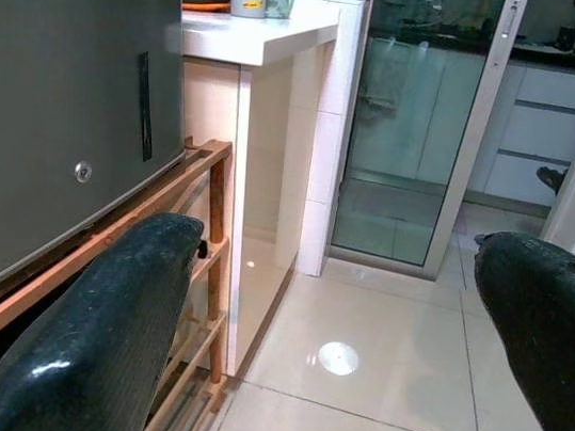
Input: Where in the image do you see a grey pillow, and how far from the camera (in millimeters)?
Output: This image doesn't seem to have a grey pillow in it.
Input: How far do you reckon the surface at <249, 403> is from the surface at <154, 165>?
Output: Just about 667 mm.
Input: At which pixel can you see the tiled floor, and how far away, in millimeters?
Output: <389, 385>, 1049 mm
